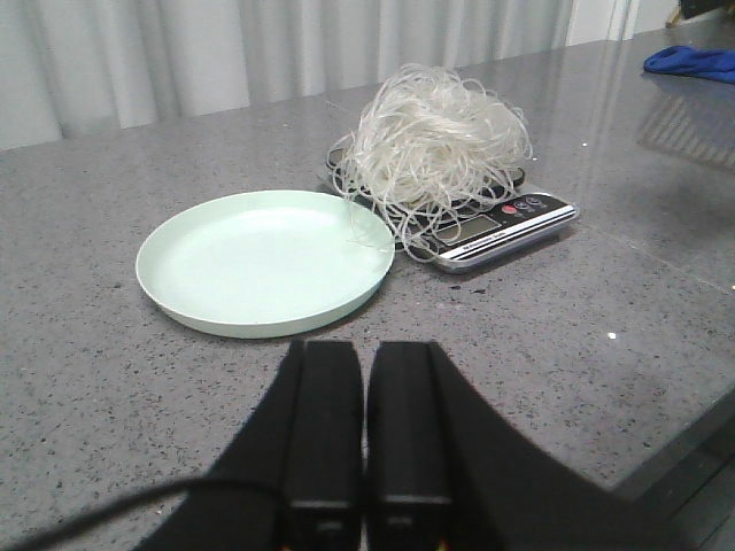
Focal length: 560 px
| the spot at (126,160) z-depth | 0.61 m. |
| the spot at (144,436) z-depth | 0.29 m. |
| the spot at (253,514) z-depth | 0.07 m. |
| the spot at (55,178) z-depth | 0.57 m. |
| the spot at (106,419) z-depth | 0.30 m. |
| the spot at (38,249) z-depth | 0.45 m. |
